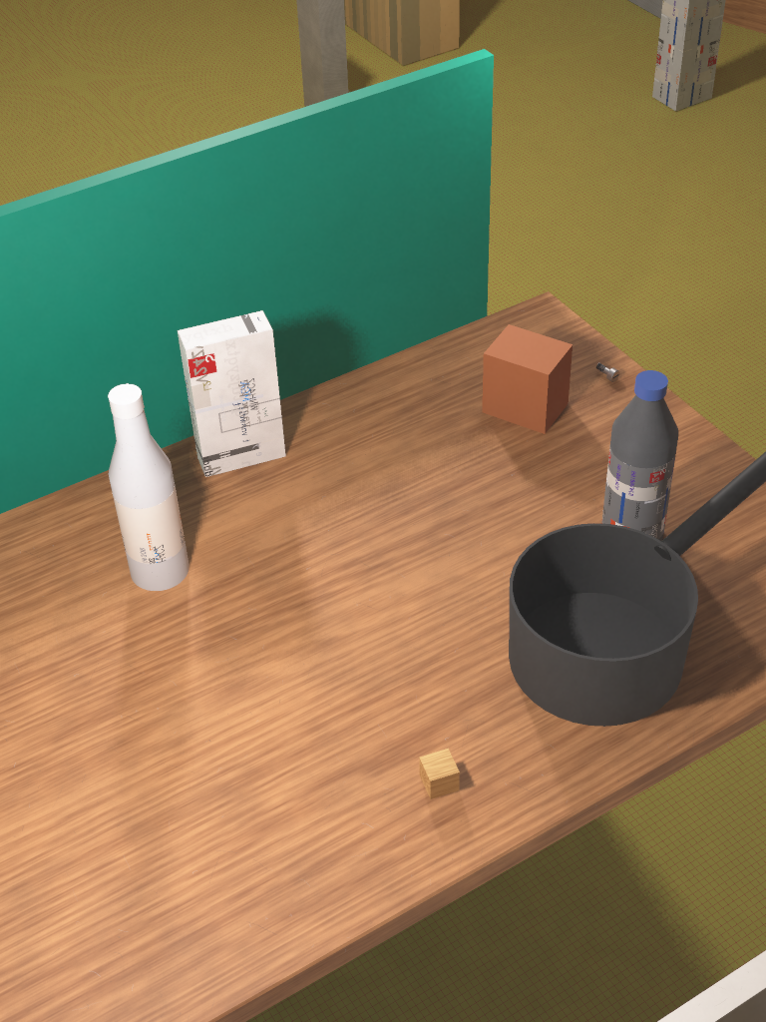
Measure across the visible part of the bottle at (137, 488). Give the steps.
True size ≈ 5.8 cm
Endpoints: (113, 493), (174, 481)
Size in pixels = √((174 − 113)² + (493 − 481)²) = 62 px
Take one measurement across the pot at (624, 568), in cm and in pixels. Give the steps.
True size ≈ 15.3 cm
Endpoints: (546, 535), (697, 599)
Size in pixels = √((697 − 546)² + (599 − 535)²) = 164 px
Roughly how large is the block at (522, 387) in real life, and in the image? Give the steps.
True size ≈ 10.2 cm
Endpoints: (511, 422), (540, 334)
Size in pixels = √((540 − 511)² + (422 − 334)²) = 93 px
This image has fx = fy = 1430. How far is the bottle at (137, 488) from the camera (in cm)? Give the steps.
Depth = focal length × true size ÷ size in pixels = 1430 × 5.8 ÷ 62 = 133.8 cm
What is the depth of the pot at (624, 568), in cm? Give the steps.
Depth = focal length × true size ÷ size in pixels = 1430 × 15.3 ÷ 164 = 133.4 cm
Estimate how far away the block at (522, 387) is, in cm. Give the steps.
Depth = focal length × true size ÷ size in pixels = 1430 × 10.2 ÷ 93 = 156.8 cm
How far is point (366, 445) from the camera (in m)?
1.591
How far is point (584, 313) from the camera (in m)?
3.100
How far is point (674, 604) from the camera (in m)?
1.353
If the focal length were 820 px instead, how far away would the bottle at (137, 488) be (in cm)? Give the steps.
Depth = focal length × true size ÷ size in pixels = 820 × 5.8 ÷ 62 = 76.7 cm
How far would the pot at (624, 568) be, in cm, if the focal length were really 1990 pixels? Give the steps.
Depth = focal length × true size ÷ size in pixels = 1990 × 15.3 ÷ 164 = 185.7 cm
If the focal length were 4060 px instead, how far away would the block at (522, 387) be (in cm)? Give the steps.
Depth = focal length × true size ÷ size in pixels = 4060 × 10.2 ÷ 93 = 445.3 cm
